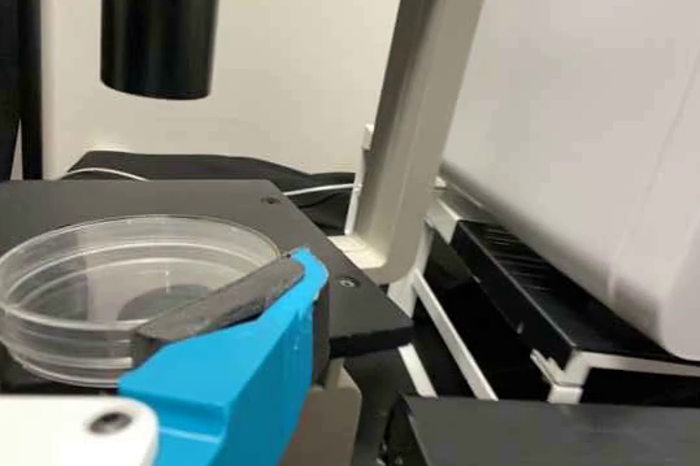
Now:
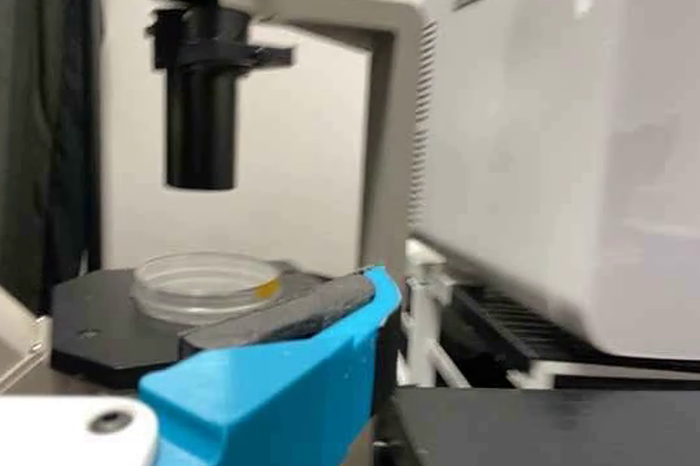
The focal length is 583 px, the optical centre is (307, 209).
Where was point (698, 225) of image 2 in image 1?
out of view
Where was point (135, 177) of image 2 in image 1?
[82, 34]
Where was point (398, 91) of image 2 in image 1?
out of view
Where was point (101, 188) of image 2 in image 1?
[40, 44]
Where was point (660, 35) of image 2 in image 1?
out of view
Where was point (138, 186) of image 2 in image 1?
[85, 45]
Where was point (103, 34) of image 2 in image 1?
out of view
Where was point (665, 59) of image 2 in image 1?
out of view
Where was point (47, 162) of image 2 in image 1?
out of view
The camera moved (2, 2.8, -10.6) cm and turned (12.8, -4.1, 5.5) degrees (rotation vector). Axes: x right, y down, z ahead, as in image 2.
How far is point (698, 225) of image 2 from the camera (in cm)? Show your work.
Same point in image 1: out of view, so can't triangulate
Depth ≈ 36.2 cm
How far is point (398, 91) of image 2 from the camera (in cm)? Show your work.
Same point in image 1: out of view, so can't triangulate
Depth ≈ 37.2 cm
